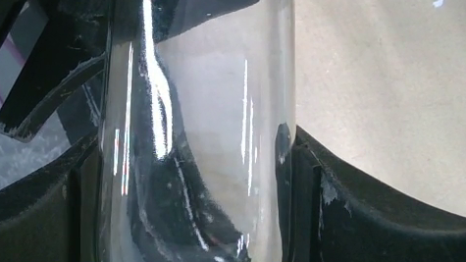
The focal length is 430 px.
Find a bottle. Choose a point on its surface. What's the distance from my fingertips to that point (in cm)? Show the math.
Where the fingertips would meet: pixel (196, 131), depth ≈ 15.0 cm
Bottle: pixel (194, 246), depth ≈ 10.5 cm
Forward = object depth − fingertip depth = 10.5 − 15.0 = -4.5 cm
Right of the fingertips ≈ 0.0 cm
Down from the fingertips ≈ 2.4 cm
Distance = √(forward² + right² + down²) = √((-4.5)² + 0.0² + 2.4²) = 5.1 cm
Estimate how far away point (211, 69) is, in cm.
11.4
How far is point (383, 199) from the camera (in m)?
0.081
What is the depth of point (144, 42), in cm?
11.8
